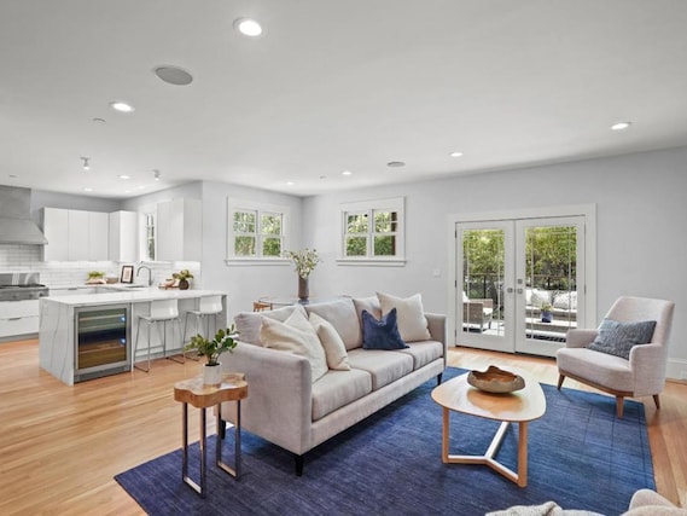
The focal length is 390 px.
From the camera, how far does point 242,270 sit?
22.5 ft

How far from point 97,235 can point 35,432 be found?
5629 mm

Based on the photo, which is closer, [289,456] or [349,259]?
[289,456]

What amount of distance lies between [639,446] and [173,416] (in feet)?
12.0

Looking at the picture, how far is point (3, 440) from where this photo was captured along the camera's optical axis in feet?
9.65

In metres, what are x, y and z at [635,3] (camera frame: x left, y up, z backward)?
(-1.46, 1.27, -1.94)

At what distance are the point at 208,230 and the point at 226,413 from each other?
4.04 m

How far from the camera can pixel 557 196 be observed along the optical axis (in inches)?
202

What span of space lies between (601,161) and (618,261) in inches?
49.3

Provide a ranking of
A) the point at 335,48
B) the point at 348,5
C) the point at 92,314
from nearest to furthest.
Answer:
the point at 348,5 < the point at 335,48 < the point at 92,314

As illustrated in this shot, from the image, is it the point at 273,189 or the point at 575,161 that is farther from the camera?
the point at 273,189

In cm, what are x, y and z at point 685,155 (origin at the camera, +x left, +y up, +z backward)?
(-381, 114, -433)

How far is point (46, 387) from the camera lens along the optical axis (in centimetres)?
414

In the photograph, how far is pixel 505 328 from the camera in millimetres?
5584

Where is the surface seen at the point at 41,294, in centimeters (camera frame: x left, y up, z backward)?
(522, -63, -684)

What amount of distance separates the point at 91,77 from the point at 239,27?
52.6 inches

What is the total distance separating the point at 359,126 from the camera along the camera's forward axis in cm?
376

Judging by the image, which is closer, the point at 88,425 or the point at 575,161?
the point at 88,425

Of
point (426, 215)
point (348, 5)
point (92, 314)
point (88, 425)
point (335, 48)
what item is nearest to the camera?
point (348, 5)

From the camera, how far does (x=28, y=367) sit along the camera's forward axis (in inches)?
192

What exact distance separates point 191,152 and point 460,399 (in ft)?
13.2

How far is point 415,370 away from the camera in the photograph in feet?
12.0

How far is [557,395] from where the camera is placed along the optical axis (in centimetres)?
385
